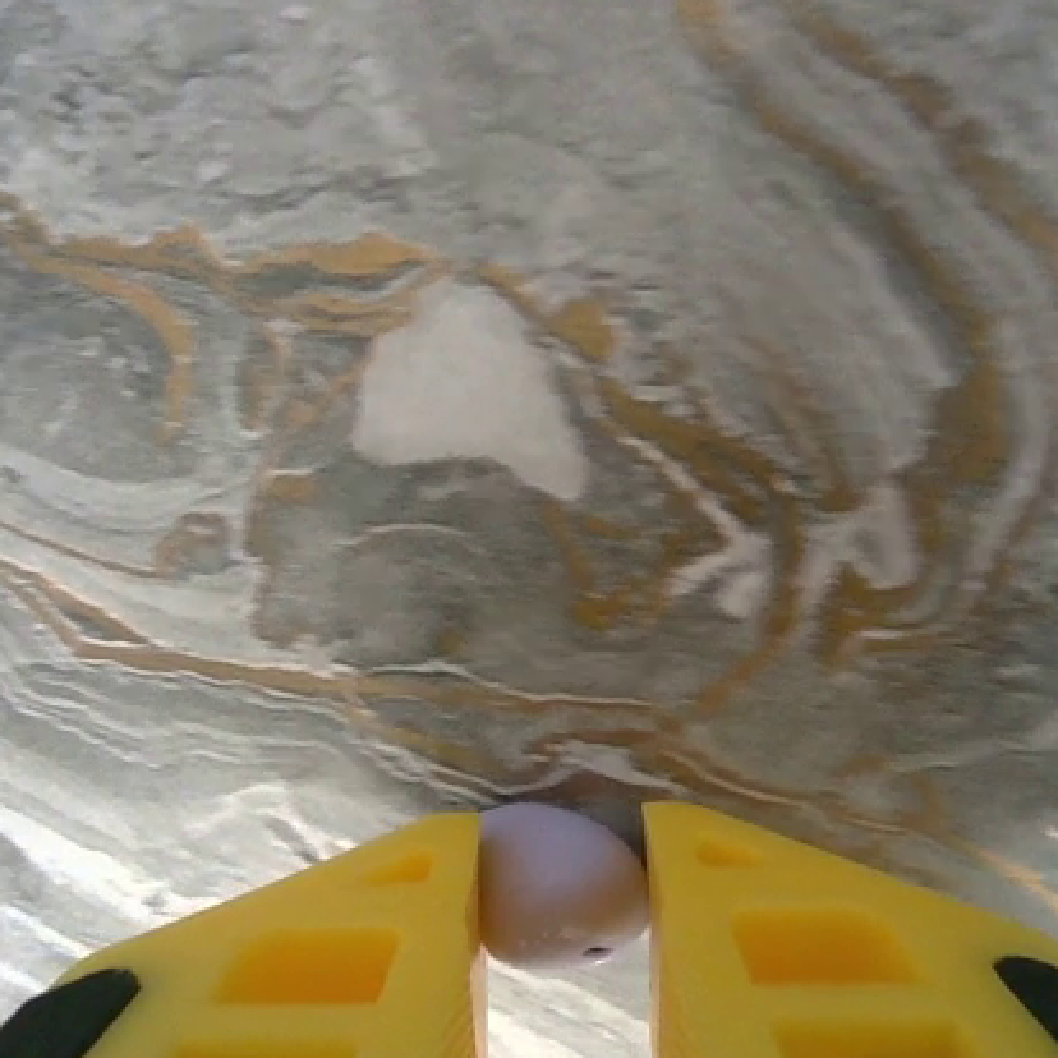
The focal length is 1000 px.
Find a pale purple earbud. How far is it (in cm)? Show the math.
Pixel: (558, 880)
Edge pixels: (564, 808), (564, 964)
Apparent size = 964 - 808 = 156 px
Physical size ≈ 1.3 cm
Distance from the camera = focal length · physical size / apparent size = 1000 · 1.3 / 156 = 8.3 cm
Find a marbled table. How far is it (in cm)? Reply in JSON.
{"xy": [499, 249], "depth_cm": 8.3}
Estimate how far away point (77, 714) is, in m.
0.111
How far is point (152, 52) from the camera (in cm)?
8.6
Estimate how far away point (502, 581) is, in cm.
9.2
